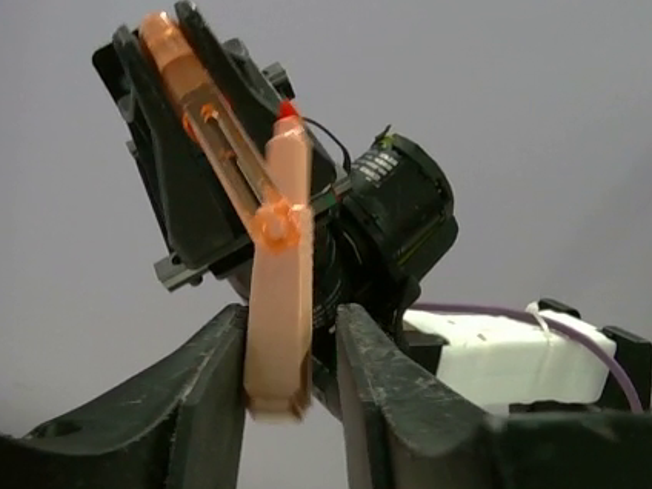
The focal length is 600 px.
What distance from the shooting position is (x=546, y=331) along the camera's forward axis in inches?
16.72

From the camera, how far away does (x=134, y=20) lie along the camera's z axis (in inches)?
29.85

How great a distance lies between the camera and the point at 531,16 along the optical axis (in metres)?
0.718

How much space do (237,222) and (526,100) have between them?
60.8 cm

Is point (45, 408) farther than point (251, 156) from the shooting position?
Yes

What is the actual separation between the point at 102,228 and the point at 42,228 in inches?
3.31

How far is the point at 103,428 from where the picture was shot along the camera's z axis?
72 mm

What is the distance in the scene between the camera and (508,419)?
3.5 cm

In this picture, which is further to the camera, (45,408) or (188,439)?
(45,408)

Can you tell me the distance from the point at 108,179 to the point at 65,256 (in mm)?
119

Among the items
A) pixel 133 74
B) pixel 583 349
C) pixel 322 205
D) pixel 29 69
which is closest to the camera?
pixel 133 74

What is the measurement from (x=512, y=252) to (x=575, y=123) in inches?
6.73

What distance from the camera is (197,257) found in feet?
0.686

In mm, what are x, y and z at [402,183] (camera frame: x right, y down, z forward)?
(40, -32, 318)

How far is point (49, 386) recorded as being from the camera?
803 mm

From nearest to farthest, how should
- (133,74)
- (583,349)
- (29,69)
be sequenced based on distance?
(133,74), (583,349), (29,69)

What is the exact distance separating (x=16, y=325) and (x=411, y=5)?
0.661 meters

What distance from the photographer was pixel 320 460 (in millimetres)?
782

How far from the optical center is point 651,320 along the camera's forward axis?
2.401 ft

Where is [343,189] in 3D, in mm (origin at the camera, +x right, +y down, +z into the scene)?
(6, -20, 222)

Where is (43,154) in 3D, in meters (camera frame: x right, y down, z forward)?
(-0.372, -0.118, 0.782)

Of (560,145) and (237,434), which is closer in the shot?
(237,434)

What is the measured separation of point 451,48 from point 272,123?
0.605 m
